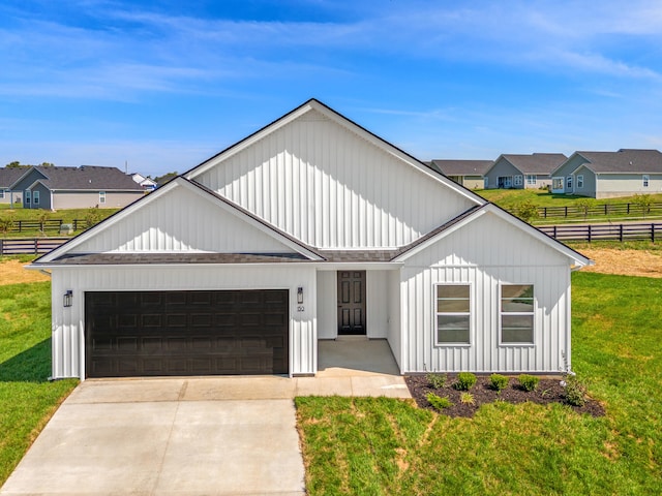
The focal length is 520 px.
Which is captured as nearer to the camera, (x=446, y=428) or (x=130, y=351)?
(x=446, y=428)

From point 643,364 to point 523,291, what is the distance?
12.5ft

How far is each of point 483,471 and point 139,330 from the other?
338 inches

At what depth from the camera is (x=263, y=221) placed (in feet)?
43.8

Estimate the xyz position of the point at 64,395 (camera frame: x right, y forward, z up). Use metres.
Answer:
(-5.97, 11.66, -3.31)

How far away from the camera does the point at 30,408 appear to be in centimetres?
1087

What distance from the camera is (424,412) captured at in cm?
1066

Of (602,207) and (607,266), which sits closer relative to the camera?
(607,266)

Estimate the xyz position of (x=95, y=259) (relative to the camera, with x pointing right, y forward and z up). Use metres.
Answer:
(-5.64, 12.47, -0.29)

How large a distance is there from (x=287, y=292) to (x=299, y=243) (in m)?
1.35

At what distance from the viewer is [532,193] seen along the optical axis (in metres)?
60.6

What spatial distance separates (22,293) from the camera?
866 inches

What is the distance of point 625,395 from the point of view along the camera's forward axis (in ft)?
37.8

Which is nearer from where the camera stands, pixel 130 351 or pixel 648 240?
pixel 130 351

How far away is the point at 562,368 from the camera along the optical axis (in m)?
12.8

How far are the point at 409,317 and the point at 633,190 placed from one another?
170 feet

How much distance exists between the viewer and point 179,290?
1284 cm

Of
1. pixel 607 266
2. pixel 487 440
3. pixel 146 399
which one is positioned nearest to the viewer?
pixel 487 440

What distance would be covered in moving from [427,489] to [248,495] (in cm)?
282

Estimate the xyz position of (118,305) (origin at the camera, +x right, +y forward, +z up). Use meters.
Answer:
(-5.24, 12.83, -1.42)

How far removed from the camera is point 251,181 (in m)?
14.1

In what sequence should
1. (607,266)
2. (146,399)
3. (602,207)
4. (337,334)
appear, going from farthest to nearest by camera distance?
(602,207) → (607,266) → (337,334) → (146,399)

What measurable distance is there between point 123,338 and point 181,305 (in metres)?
1.65
